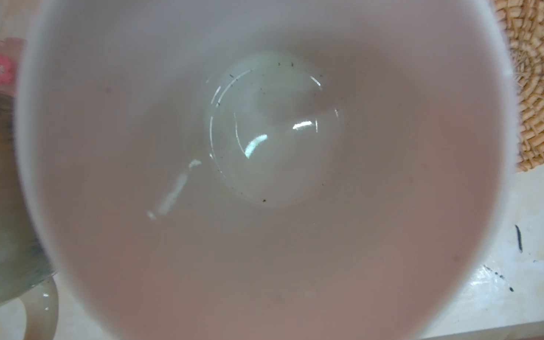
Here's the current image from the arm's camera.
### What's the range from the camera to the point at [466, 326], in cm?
The point at [466, 326] has a depth from the camera of 15.9cm.

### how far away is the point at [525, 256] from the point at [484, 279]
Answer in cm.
Between the point at [484, 279] and the point at [525, 256], the distance is 2.7cm.

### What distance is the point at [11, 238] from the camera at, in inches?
Along the camera's viewing axis, the point at [11, 238] is 4.0in out.

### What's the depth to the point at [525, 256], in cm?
Along the camera's viewing axis, the point at [525, 256] is 14.9cm out.

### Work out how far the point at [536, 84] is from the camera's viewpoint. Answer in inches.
The camera is separated from the point at [536, 84] by 5.1in.

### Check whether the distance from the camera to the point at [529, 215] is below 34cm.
Yep

